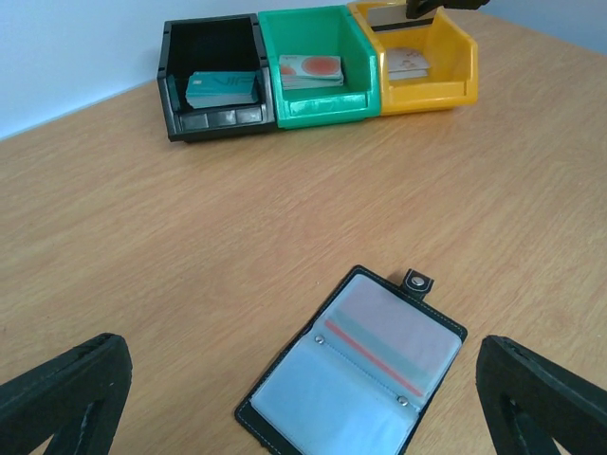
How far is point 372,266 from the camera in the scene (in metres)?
0.330

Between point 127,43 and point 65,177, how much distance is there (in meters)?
0.221

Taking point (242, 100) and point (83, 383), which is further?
point (242, 100)

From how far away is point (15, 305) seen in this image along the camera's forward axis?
314 millimetres

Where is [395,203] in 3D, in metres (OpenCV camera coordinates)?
(0.096, -0.022, 0.377)

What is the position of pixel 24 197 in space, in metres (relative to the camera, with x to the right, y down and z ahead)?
(-0.296, -0.029, 0.394)

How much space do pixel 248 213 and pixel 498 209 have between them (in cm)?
25.0

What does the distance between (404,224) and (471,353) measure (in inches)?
5.11

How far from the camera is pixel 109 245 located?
35.1 centimetres

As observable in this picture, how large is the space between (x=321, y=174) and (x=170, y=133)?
171 millimetres

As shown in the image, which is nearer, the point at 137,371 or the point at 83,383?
the point at 83,383

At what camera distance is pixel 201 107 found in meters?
0.482

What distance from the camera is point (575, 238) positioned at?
1.130 ft

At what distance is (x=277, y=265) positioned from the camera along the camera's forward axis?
0.333 m

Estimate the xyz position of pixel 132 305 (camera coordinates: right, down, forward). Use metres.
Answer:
(-0.142, 0.068, 0.312)

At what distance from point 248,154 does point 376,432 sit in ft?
1.008

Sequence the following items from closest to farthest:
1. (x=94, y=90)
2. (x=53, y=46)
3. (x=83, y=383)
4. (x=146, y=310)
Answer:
(x=83, y=383) → (x=146, y=310) → (x=53, y=46) → (x=94, y=90)

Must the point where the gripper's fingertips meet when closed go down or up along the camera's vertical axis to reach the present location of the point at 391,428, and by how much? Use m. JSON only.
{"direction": "down", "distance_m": 0.100}

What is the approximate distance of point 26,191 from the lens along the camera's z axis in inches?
15.76

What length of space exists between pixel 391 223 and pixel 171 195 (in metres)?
0.228

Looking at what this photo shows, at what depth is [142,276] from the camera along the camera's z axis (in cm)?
33.0

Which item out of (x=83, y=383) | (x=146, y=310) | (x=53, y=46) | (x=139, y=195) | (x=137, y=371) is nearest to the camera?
(x=83, y=383)

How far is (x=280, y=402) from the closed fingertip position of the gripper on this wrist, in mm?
182

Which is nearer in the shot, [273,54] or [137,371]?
[137,371]

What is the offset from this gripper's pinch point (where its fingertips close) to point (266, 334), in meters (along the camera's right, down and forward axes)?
(-0.027, 0.053, 0.198)

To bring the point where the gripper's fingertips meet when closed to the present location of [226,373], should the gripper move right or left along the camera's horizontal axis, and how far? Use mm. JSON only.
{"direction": "left", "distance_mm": 56}

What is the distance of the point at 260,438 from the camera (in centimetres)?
24.5
